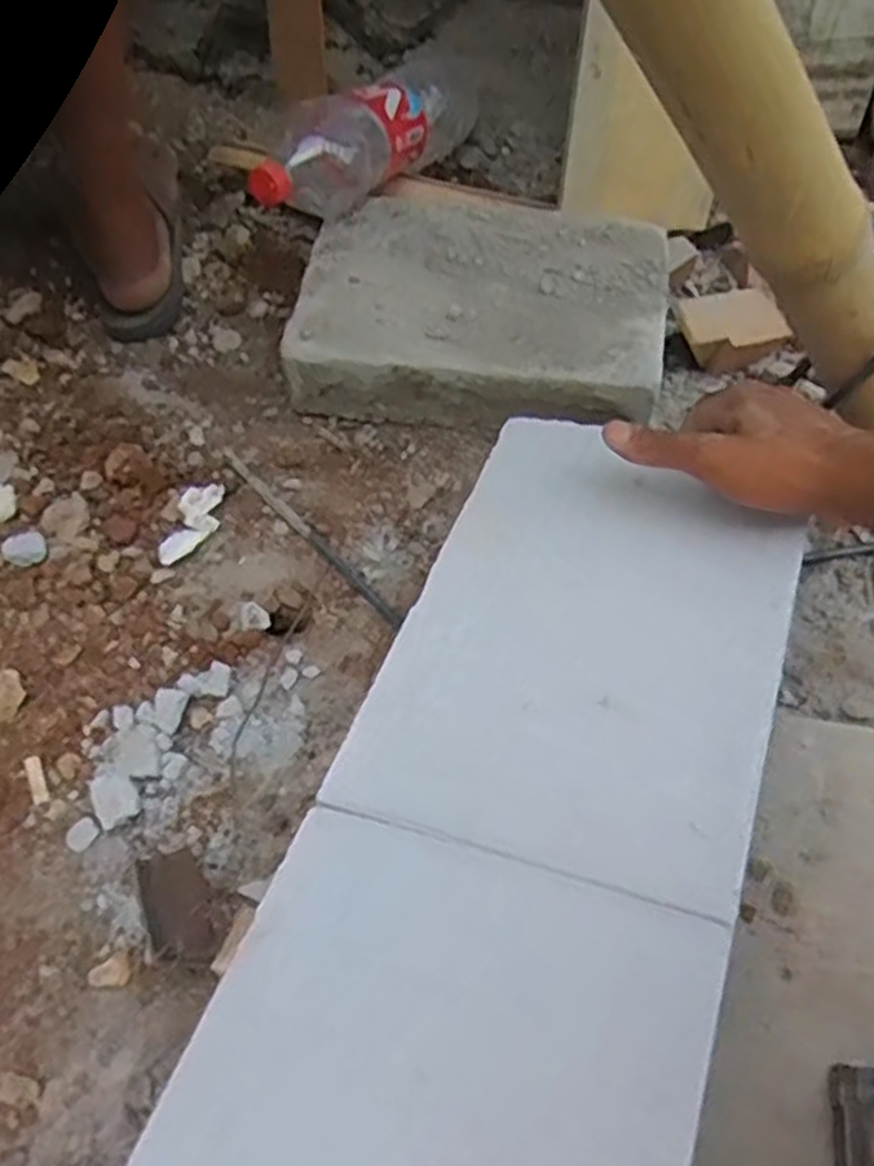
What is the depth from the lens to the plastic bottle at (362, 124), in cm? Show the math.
Edge pixels: (252, 198), (473, 74)
Real span parallel to the image plane ≈ 23.9 cm
Span in the image = √((473 - 252)² + (198 - 74)²) = 253 px
Focal length ≈ 880 px
Distance = focal length · real span / span in the image = 880 · 23.9 / 253 = 83.1 cm
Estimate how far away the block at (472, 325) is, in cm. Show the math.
Edge pixels: (296, 301), (665, 330)
Real span parallel to the image plane ≈ 32.3 cm
Span in the image = √((665 - 296)² + (330 - 301)²) = 370 px
Distance = focal length · real span / span in the image = 880 · 32.3 / 370 = 76.8 cm
